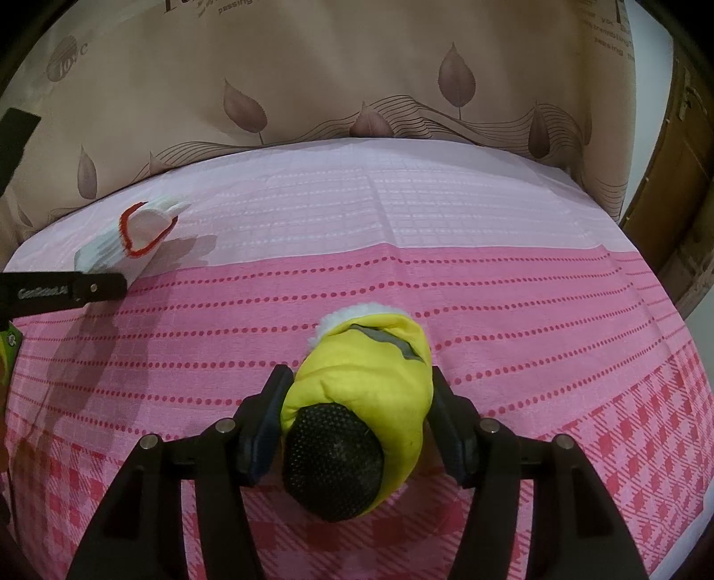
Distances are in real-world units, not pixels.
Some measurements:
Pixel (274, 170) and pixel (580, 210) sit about 0.36 meters from each other.
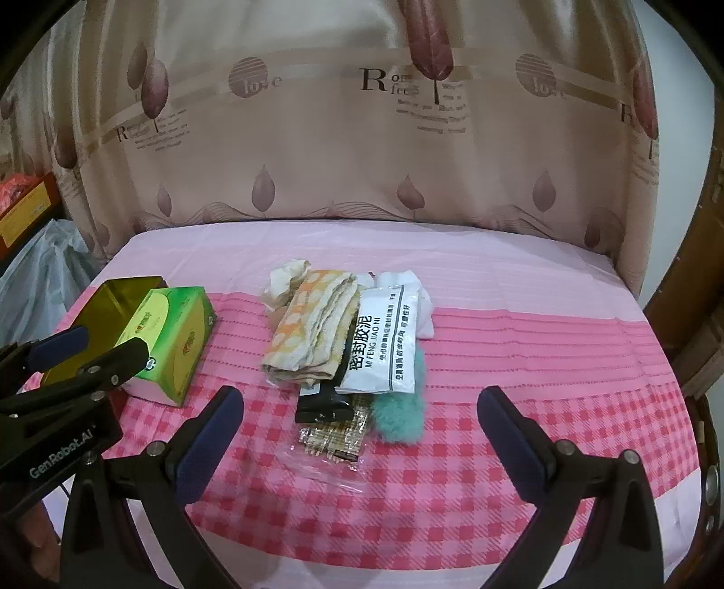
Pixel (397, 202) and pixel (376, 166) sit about 0.08 meters from each other.
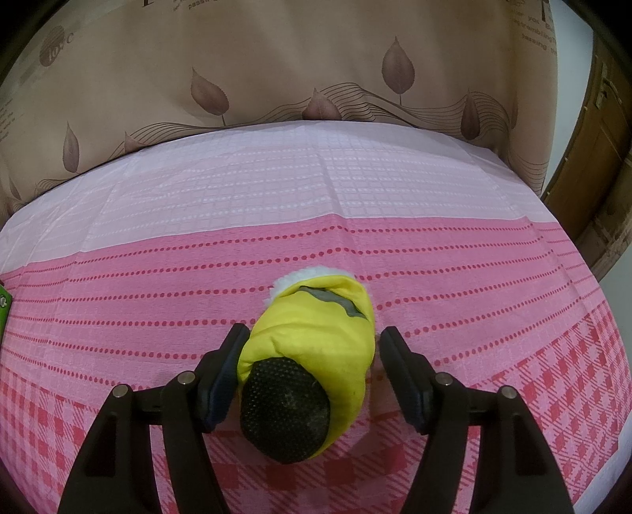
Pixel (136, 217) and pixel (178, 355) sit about 0.15 meters from each other.
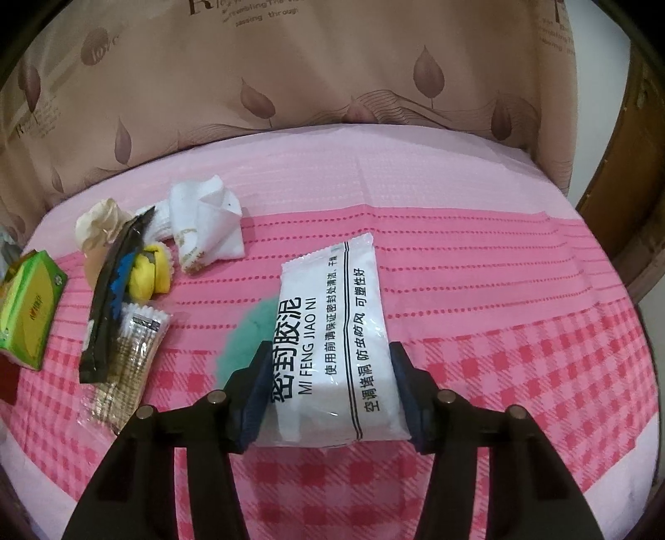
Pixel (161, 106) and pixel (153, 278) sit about 0.33 meters from each other.
